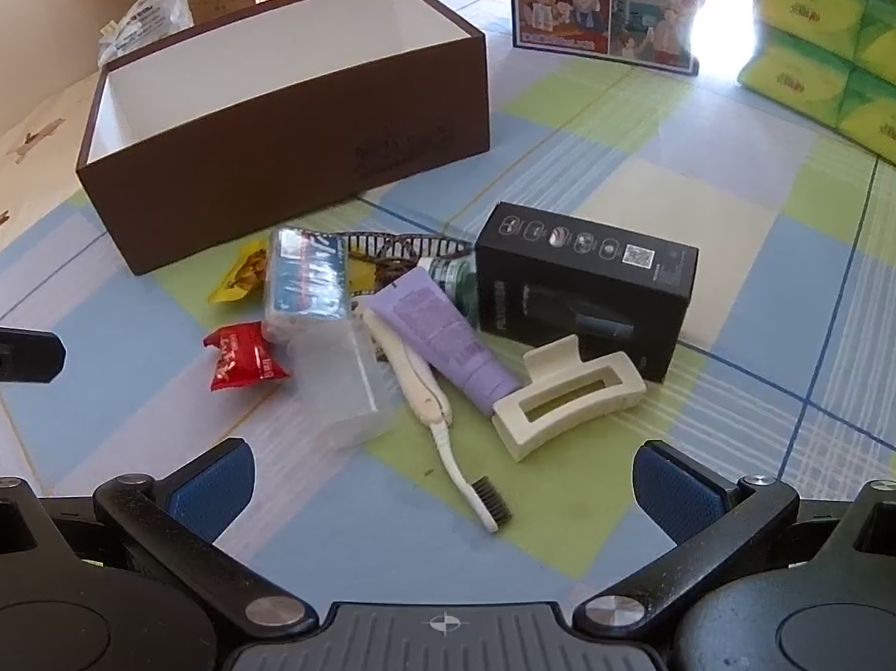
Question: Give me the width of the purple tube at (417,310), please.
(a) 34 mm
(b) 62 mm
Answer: a

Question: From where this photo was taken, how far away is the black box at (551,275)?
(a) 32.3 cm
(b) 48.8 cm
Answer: a

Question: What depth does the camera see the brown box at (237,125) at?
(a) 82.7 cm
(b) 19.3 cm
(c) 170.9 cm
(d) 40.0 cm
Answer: d

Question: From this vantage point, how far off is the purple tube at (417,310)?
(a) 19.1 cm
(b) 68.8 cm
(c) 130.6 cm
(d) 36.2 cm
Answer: d

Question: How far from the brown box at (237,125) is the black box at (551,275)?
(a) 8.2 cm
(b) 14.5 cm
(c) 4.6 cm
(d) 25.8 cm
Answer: d

